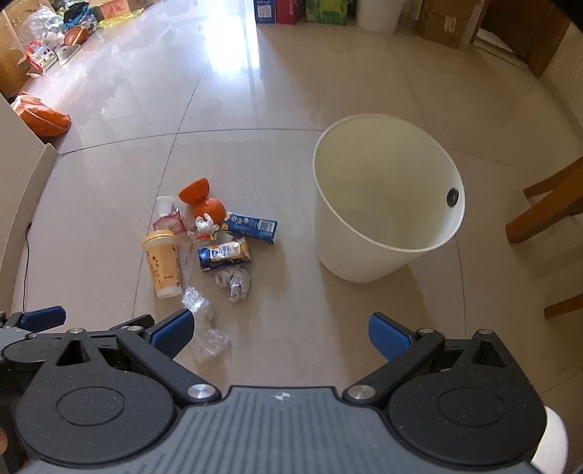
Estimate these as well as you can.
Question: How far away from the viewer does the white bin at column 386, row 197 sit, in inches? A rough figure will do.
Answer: 22

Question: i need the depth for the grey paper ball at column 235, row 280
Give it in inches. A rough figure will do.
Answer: 21

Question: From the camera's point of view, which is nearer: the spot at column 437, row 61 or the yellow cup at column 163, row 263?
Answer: yellow cup at column 163, row 263

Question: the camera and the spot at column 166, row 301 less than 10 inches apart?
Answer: nope

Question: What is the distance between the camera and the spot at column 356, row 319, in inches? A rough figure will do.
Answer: 21

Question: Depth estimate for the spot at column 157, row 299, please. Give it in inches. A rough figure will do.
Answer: 22

